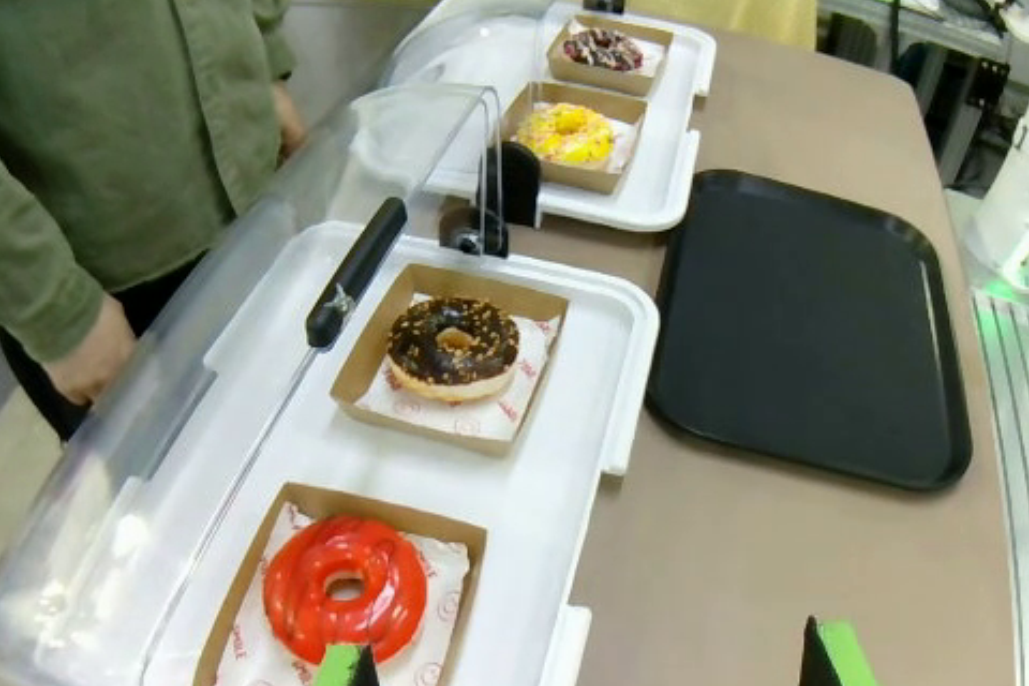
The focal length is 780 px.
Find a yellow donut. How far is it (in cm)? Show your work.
Position in the image: (562, 131)
Opposite edges: (515, 133), (612, 133)
Apparent size = 612 - 515 = 97 px
Real size ≈ 9.3 cm
Depth = focal length × real size / apparent size = 780 × 9.3 / 97 = 74.8 cm
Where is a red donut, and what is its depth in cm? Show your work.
Position in the image: (352, 545)
Opposite edges: (264, 590), (425, 590)
Apparent size = 425 - 264 = 161 px
Real size ≈ 9.1 cm
Depth = focal length × real size / apparent size = 780 × 9.1 / 161 = 44.1 cm
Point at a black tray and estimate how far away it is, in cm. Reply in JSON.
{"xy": [804, 350], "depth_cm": 60.2}
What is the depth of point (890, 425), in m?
0.561
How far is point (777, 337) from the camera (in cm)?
60.8
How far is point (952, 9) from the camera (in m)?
1.701
